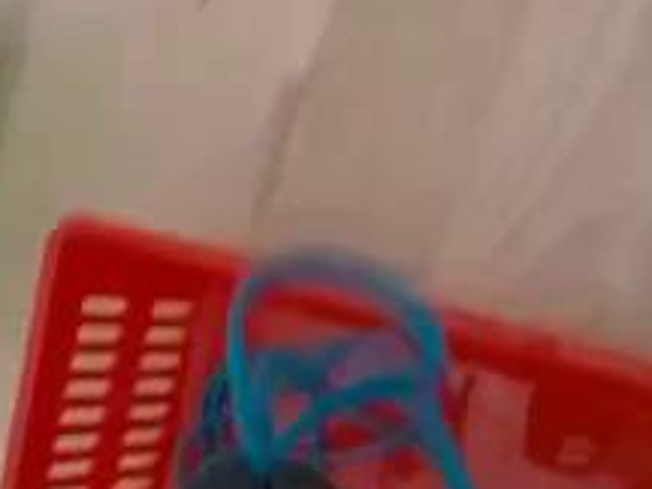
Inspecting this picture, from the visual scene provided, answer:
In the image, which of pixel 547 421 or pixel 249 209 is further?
pixel 249 209

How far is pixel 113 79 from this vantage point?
0.910ft

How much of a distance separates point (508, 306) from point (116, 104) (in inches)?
4.80

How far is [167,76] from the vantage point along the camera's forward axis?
272 mm

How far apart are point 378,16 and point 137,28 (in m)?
0.069

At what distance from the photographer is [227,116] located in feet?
0.868

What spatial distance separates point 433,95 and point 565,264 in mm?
51

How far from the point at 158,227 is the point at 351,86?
0.064 meters

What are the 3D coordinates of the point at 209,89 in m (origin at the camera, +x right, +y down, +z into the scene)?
(-0.032, -0.041, 0.267)

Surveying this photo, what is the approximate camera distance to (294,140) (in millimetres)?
258

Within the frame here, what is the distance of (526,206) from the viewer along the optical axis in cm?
23.6

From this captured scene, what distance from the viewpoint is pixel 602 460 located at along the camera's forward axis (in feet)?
0.741

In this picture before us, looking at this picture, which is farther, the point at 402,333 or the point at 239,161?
the point at 239,161

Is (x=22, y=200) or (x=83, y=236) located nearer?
(x=83, y=236)

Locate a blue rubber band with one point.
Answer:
(351, 399)

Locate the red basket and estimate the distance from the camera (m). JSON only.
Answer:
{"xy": [92, 448], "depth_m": 0.241}

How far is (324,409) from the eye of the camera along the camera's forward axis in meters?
0.245

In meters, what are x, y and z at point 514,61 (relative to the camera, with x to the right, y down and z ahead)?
(0.042, -0.041, 0.240)

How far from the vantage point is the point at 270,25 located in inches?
10.33
